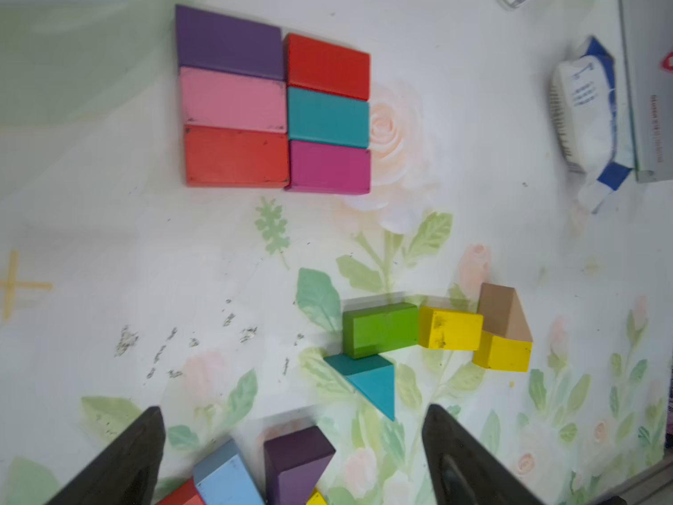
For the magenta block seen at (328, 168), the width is 0.03 metres.
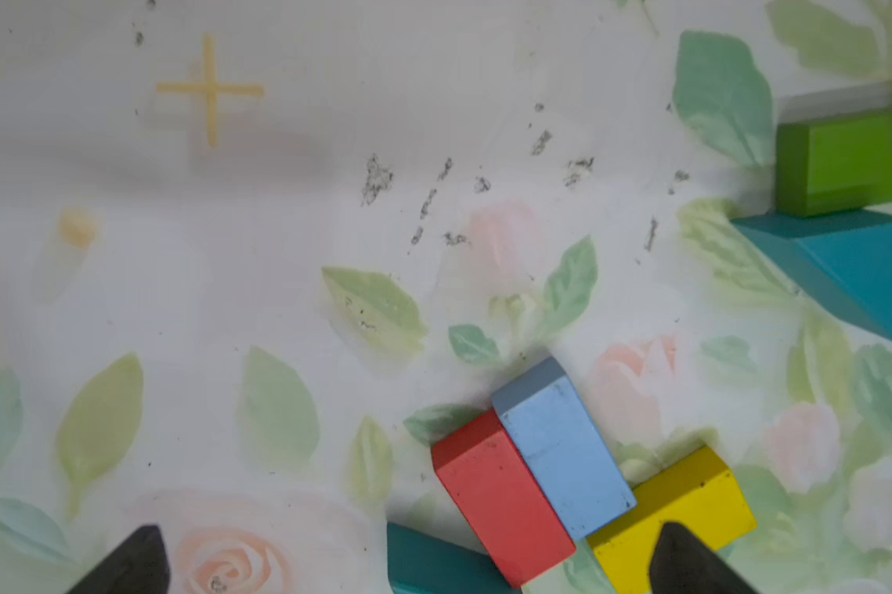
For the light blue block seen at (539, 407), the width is 0.03 metres.
